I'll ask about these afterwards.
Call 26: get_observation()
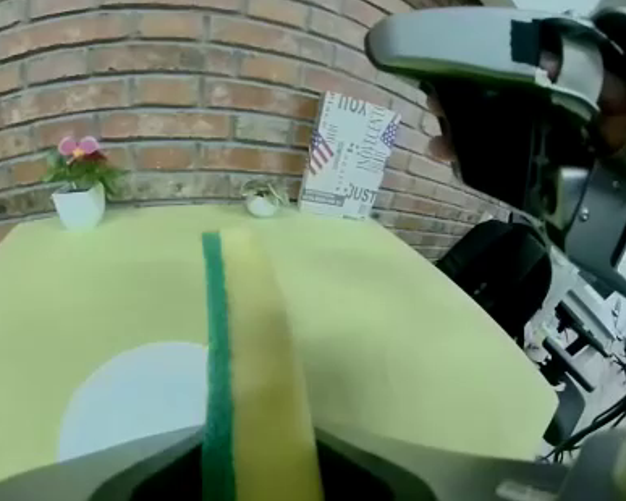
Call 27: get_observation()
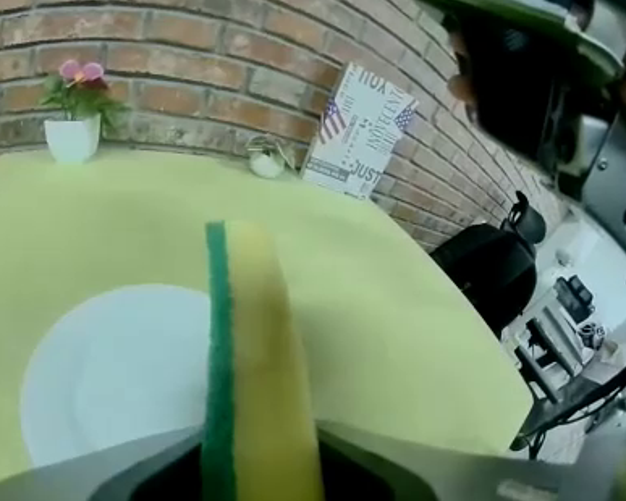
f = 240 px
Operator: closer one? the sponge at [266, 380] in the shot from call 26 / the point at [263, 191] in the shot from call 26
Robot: The sponge at [266, 380] in the shot from call 26 is nearer.
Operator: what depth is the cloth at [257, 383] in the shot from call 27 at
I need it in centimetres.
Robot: I'd estimate 7.2 centimetres.
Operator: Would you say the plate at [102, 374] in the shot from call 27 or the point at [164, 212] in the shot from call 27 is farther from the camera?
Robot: the point at [164, 212] in the shot from call 27
